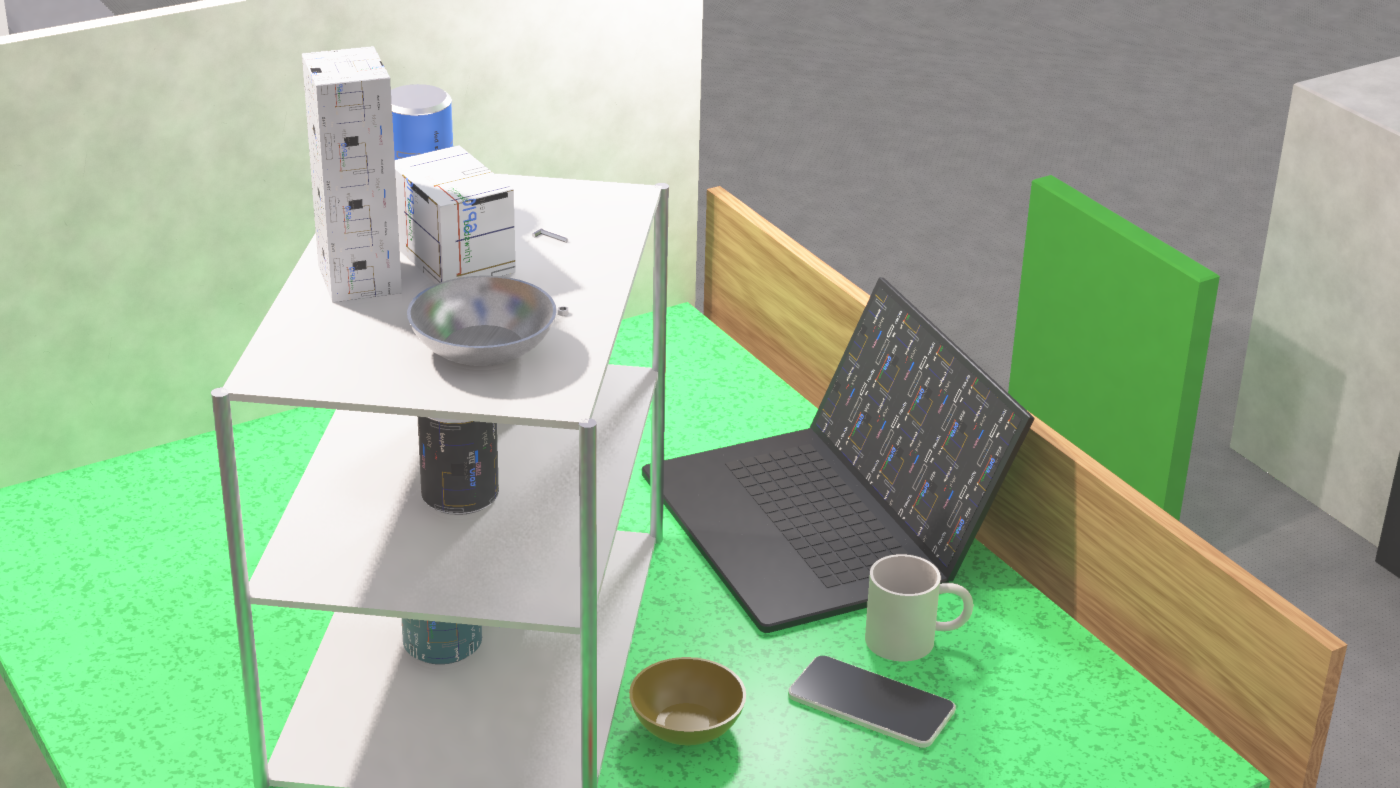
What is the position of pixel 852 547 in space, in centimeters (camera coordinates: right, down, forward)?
(16.8, 16.9, 239.6)

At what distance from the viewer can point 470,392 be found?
1.845m

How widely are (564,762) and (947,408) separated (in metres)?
0.608

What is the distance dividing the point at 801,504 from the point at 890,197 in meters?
2.947

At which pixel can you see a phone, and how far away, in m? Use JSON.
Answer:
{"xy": [872, 701], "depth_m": 2.176}

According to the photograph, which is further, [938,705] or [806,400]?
[806,400]

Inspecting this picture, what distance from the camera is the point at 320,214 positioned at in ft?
6.434

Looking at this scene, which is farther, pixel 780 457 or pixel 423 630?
pixel 780 457

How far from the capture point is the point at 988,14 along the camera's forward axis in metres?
6.388

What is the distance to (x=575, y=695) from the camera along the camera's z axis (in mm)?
2174

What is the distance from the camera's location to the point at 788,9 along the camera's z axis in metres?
6.385

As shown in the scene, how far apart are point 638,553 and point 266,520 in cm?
42.2

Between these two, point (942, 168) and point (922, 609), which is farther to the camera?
point (942, 168)

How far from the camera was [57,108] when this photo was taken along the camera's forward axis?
7.564 feet

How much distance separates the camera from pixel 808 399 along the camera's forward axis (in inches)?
108.55

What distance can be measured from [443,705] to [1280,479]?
2.536m

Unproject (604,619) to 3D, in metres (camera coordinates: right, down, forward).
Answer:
(-0.100, 0.236, 2.282)

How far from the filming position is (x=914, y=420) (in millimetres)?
2441
